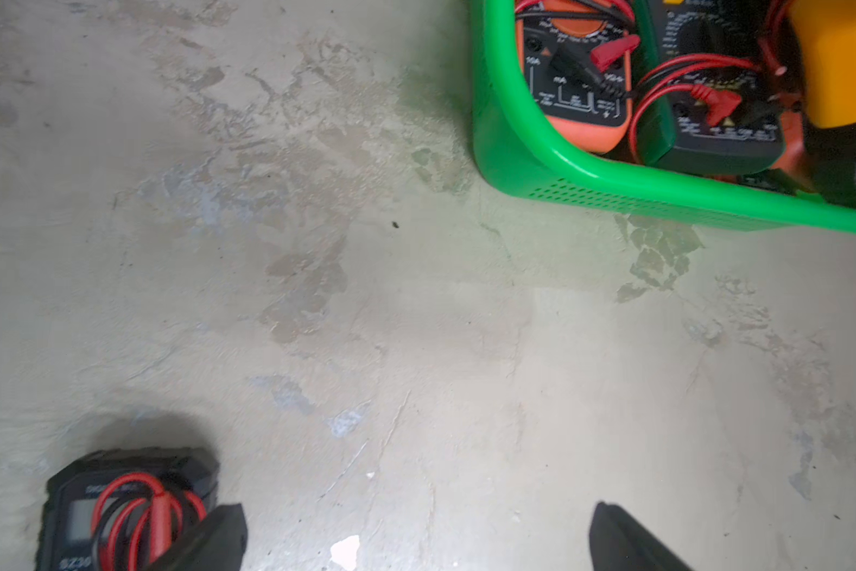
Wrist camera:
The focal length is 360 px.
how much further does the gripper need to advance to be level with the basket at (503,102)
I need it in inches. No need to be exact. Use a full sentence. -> Along the gripper's pointing direction, the basket at (503,102) lies ahead of the fingertips by 5 inches.
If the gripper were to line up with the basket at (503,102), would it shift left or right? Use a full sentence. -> Relative to the gripper, the basket at (503,102) is on the right.
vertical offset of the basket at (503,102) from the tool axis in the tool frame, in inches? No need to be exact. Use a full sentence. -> To line the gripper up with the basket at (503,102) in its own frame, it must move 4 inches up.
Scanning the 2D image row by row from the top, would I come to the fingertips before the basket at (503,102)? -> No.
